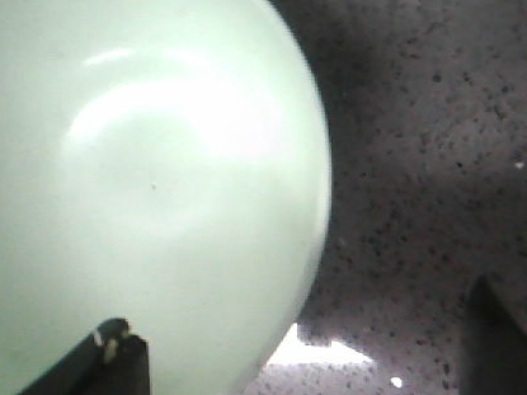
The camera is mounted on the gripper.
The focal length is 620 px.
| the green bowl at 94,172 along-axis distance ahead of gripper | 11 cm. |
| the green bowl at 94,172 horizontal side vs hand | Left. |
